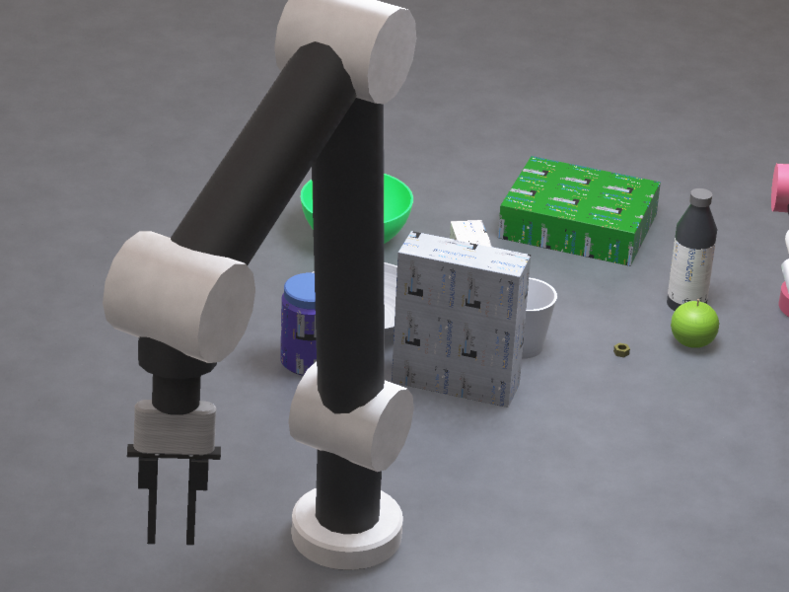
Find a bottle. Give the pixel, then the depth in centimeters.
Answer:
(692, 252), 308.0 centimeters

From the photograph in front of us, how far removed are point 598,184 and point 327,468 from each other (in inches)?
35.64

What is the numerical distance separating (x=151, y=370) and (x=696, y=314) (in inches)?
42.86

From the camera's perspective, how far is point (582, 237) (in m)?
3.240

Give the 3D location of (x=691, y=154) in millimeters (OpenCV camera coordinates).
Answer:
(474, -225, 3535)

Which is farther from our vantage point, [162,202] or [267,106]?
[162,202]

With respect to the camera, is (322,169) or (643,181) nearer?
(322,169)

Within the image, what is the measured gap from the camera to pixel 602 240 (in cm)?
323.1

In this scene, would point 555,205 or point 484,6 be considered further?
point 484,6

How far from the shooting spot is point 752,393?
297.7 cm

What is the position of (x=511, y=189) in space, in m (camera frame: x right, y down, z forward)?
(0.174, -0.158, 3.298)

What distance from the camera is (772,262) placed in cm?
326.4

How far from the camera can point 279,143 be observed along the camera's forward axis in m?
2.191

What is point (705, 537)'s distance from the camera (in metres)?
2.712

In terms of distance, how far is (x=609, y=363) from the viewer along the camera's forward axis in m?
3.022

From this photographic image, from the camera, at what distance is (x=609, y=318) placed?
311.9 cm

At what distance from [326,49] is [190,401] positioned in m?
0.379

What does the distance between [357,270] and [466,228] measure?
830 mm
